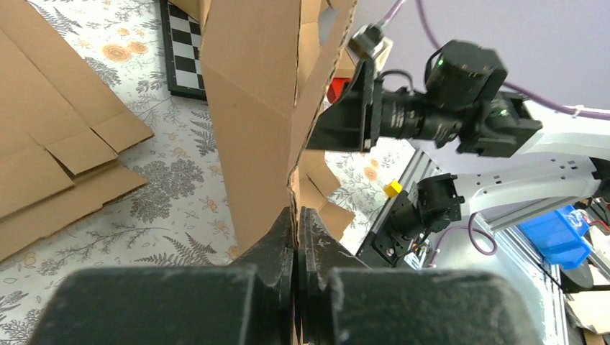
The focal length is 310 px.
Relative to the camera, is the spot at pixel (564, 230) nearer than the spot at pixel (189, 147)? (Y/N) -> N.
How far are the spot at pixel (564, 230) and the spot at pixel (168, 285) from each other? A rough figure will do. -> About 44 in.
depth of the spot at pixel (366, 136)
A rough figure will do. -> About 14 in.
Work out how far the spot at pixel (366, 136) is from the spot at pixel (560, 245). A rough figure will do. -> About 35 in.
